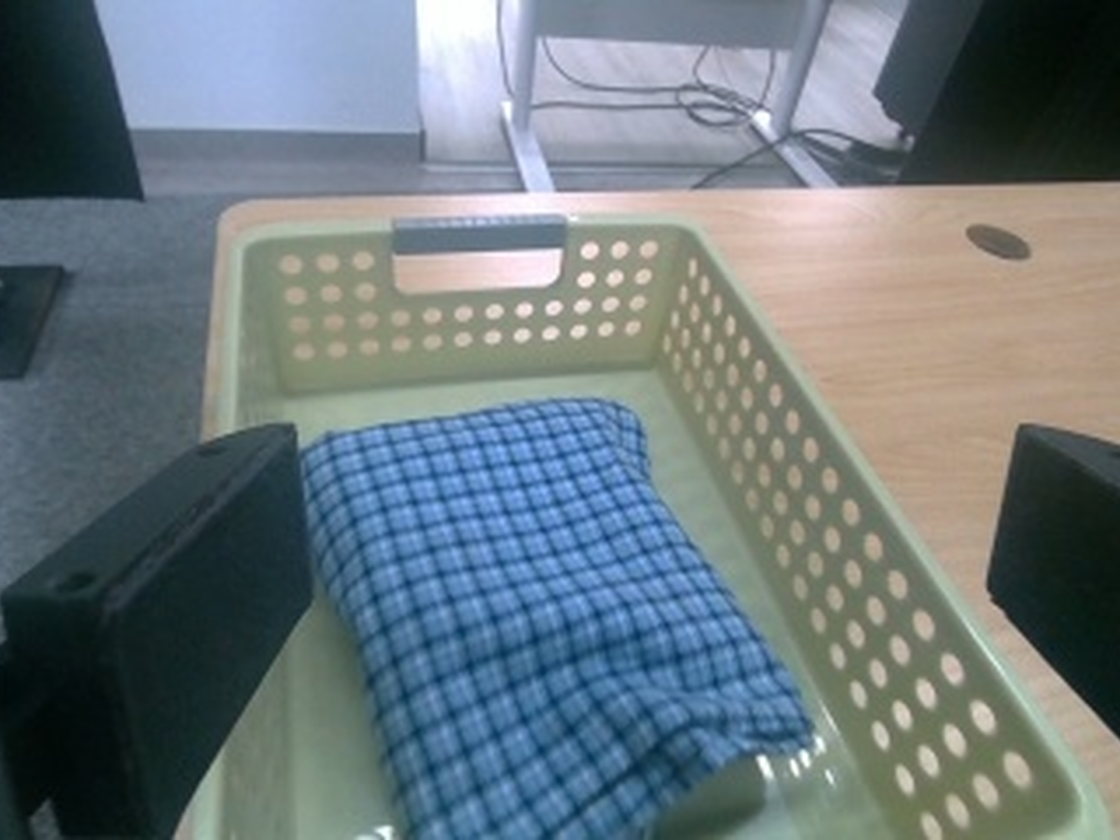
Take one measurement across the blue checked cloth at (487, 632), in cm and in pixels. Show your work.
Actual size ≈ 12.5 cm
Edges: (365, 673), (703, 560)
Size in pixels = √((703 − 365)² + (673 − 560)²) = 356 px
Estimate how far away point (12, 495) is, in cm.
103.0
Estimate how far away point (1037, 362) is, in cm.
47.2
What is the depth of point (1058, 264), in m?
0.57
